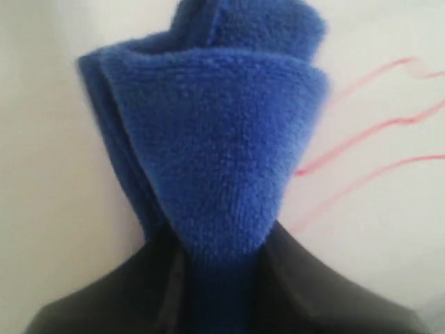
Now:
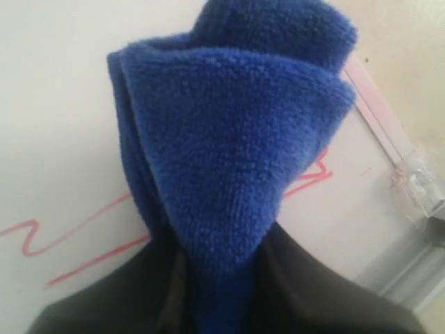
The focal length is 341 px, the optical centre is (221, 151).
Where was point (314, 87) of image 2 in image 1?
moved
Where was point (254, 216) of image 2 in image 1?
moved
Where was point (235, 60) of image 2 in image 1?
moved
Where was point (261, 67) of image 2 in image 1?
moved
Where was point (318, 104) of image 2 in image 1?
moved
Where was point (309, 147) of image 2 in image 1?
moved
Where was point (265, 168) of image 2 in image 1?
moved
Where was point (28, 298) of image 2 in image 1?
out of view
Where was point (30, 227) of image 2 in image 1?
out of view
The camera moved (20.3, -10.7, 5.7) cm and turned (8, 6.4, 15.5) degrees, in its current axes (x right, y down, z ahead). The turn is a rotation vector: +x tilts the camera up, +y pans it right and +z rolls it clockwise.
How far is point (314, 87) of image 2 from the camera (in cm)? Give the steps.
Match in image 1: it moved, so can't triangulate
Depth by eye ≈ 8.4 cm
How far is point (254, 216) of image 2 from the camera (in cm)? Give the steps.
Match in image 1: it moved, so can't triangulate
Depth by eye ≈ 8.8 cm
